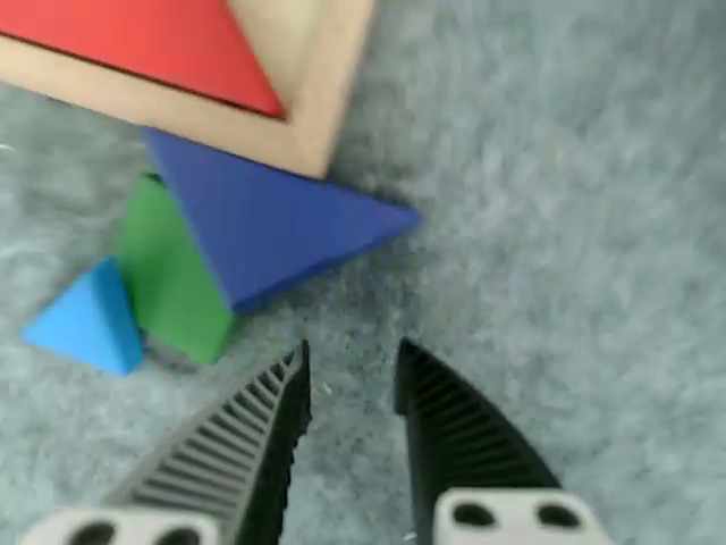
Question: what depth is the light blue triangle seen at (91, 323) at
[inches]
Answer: roughly 4.5 in

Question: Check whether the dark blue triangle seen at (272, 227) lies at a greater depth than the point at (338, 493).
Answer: no

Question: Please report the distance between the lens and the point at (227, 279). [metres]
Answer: roughly 0.102 m

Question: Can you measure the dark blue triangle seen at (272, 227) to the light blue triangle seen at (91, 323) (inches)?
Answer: roughly 1.8 in

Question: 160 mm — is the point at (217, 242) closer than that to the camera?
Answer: yes

